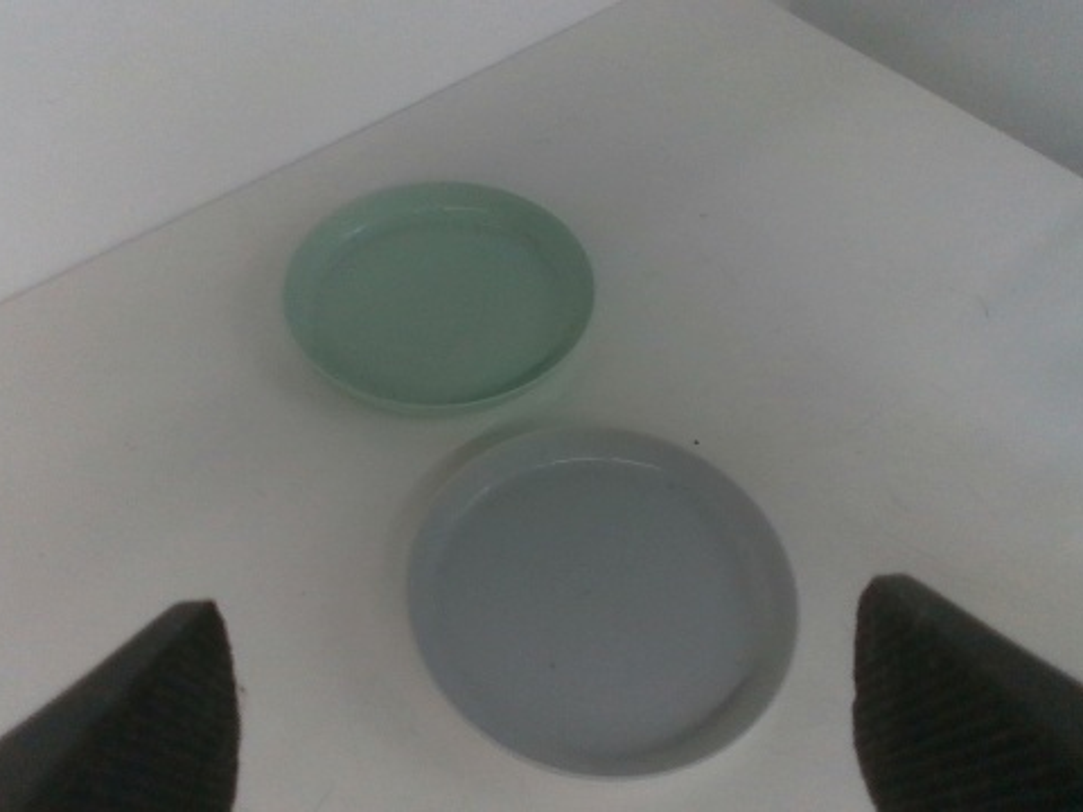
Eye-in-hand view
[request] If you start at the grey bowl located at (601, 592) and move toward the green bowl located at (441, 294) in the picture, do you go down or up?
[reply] up
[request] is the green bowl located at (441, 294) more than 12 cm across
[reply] yes
